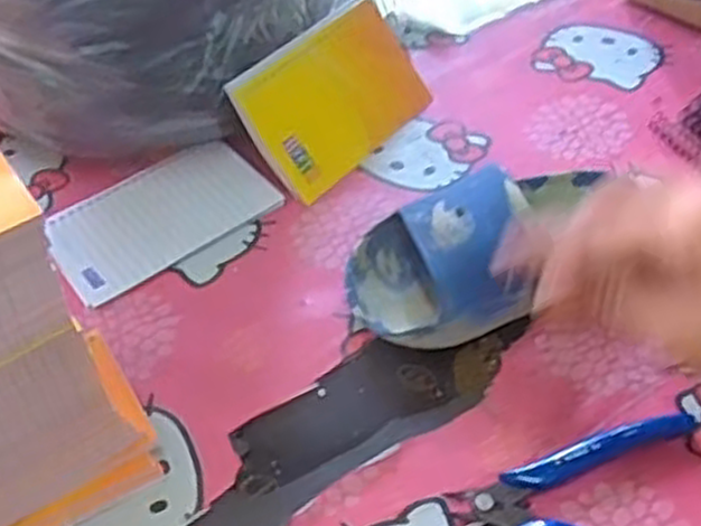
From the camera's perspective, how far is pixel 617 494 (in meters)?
0.395

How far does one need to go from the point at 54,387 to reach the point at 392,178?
267mm

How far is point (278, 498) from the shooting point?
399mm

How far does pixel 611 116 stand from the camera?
0.575m

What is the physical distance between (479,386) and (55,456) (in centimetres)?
20.4

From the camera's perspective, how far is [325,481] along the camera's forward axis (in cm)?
40.3

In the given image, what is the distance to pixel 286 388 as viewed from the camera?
441 millimetres

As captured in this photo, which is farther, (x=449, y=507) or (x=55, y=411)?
(x=449, y=507)

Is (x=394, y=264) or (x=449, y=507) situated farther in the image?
(x=394, y=264)

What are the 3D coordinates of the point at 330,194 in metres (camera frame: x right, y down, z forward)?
(-0.012, -0.042, 0.538)

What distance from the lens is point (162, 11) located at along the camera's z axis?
1.589 feet

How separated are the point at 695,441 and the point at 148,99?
0.343 m

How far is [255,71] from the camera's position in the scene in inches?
20.61

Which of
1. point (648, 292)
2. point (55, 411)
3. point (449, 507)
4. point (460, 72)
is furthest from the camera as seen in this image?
point (460, 72)

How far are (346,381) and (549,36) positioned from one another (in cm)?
33.5

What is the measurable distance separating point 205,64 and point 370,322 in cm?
18.3

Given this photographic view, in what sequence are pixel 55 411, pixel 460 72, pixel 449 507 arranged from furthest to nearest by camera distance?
pixel 460 72, pixel 449 507, pixel 55 411

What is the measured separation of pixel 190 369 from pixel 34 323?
140 mm

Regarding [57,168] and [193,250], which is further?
[57,168]

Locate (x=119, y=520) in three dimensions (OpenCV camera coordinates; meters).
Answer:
(-0.106, 0.119, 0.397)

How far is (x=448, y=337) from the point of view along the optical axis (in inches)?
17.29

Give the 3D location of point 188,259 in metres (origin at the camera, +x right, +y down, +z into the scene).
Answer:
(-0.094, -0.002, 0.506)

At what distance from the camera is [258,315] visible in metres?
0.475
